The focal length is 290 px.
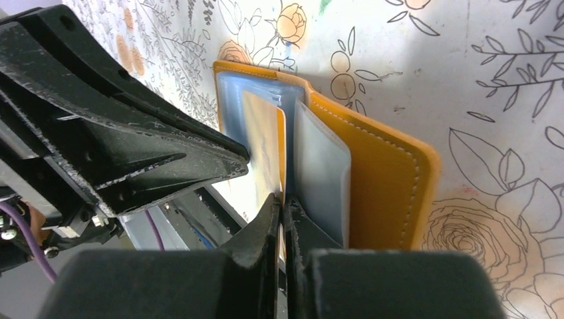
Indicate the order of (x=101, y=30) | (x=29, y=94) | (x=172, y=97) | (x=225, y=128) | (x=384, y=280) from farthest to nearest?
1. (x=101, y=30)
2. (x=172, y=97)
3. (x=225, y=128)
4. (x=29, y=94)
5. (x=384, y=280)

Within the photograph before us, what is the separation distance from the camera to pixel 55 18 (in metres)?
0.13

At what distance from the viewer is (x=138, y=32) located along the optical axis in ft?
0.86

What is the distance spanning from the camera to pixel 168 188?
168 millimetres

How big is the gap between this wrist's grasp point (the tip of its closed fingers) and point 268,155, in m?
0.02

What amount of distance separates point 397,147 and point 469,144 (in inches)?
0.88

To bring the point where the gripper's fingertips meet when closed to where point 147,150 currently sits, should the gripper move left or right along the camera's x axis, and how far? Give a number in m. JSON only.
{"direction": "left", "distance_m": 0.072}

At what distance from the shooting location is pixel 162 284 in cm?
3.1

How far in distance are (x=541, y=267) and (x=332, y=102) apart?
0.289ft

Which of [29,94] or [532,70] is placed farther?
[29,94]

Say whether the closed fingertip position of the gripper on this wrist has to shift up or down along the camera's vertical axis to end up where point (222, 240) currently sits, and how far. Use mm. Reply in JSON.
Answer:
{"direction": "down", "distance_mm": 59}

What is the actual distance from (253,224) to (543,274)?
0.09 m

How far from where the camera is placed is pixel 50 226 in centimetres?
14.5

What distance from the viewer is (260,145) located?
156 millimetres

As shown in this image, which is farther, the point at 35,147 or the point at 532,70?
the point at 35,147

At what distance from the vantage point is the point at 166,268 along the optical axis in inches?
1.27

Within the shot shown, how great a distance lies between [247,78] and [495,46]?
4.22 inches

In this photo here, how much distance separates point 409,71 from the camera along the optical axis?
0.10m

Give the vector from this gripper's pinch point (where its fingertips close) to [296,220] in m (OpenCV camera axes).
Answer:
(0.005, 0.002, -0.048)

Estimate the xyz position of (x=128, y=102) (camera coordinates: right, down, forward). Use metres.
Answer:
(-0.081, -0.031, 0.147)

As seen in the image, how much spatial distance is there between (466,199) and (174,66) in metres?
0.22

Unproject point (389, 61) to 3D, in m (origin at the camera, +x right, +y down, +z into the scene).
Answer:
(0.038, -0.036, 0.103)

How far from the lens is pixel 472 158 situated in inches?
3.69

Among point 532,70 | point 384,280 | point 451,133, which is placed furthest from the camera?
point 451,133

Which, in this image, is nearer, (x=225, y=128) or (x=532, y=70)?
(x=532, y=70)

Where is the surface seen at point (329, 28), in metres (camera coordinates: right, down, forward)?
(0.018, -0.055, 0.116)

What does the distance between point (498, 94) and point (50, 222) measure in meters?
0.20
